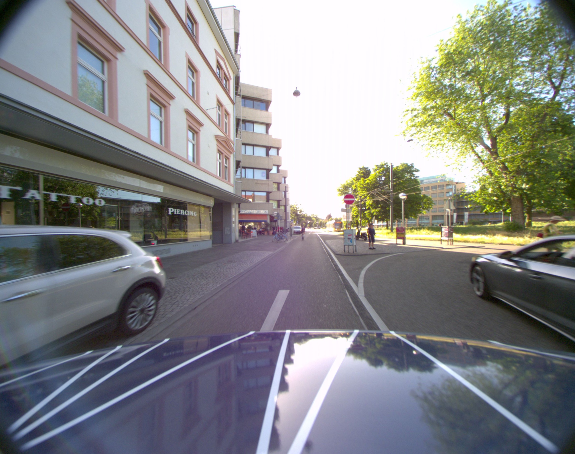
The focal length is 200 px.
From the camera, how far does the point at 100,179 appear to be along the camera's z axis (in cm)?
644

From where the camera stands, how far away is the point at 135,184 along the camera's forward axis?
25.5 ft

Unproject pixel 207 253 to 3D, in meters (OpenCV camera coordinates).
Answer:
(-4.79, 1.43, 11.90)

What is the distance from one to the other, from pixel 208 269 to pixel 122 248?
511cm

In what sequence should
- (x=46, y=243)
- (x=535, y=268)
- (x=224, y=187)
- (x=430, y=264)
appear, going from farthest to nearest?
(x=224, y=187)
(x=430, y=264)
(x=535, y=268)
(x=46, y=243)

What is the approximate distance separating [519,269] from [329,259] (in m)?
7.13

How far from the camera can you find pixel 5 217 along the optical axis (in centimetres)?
1048

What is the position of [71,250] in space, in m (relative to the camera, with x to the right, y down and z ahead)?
(-2.54, 0.25, 2.37)

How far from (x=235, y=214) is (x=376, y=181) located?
2922cm

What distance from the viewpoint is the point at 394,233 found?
30729 mm

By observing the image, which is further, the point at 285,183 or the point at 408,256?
the point at 285,183

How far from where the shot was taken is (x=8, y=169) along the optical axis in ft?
15.0

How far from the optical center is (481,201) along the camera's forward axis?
74.0 ft

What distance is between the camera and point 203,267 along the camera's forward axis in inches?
330

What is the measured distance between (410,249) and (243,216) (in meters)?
25.5

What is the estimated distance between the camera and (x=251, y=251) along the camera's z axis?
13341 mm

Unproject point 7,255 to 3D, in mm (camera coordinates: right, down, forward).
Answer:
(-2548, 234, 1828)

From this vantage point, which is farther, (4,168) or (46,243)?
(4,168)

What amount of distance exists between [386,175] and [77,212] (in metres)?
39.7

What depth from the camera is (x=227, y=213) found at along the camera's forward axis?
1735 centimetres

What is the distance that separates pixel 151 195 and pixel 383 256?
36.6ft

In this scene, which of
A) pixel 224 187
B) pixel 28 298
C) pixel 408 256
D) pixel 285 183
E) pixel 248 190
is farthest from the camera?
pixel 285 183

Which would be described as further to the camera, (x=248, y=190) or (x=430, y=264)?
(x=248, y=190)
